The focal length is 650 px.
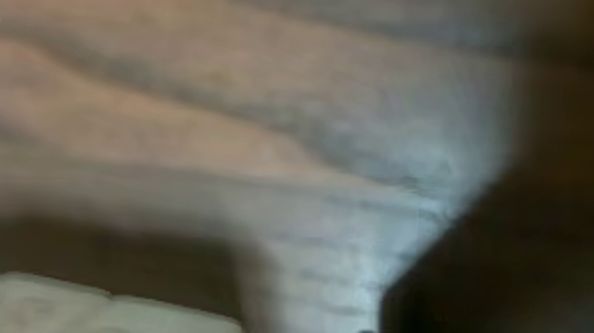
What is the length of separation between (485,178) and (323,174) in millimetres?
24

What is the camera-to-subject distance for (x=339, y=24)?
85mm

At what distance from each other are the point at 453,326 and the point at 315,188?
0.028m

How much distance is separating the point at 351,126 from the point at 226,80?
0.83 inches

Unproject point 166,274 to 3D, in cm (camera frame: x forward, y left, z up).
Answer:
(11.8, 2.2, -1.9)

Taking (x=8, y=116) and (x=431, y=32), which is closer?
(x=431, y=32)

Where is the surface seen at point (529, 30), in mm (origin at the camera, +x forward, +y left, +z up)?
(73, -27, 16)

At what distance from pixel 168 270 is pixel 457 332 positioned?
53 mm

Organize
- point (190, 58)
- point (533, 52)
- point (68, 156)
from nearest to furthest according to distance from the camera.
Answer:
point (533, 52), point (190, 58), point (68, 156)

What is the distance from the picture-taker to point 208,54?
3.85 inches

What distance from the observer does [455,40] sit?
0.255 feet

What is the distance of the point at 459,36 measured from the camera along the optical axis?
0.077 m

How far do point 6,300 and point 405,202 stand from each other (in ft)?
0.276

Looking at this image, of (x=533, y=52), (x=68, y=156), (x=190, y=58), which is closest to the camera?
(x=533, y=52)

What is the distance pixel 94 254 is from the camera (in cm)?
12.6

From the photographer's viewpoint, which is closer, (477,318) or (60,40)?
(477,318)

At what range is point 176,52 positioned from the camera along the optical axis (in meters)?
0.101

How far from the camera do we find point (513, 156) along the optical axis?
0.079 metres

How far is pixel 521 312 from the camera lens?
0.085m

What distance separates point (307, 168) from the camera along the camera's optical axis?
95mm

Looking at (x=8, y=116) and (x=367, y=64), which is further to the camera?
(x=8, y=116)

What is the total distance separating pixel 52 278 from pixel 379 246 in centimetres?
7.4

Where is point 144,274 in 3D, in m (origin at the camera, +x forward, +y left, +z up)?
(0.121, 0.027, -0.019)
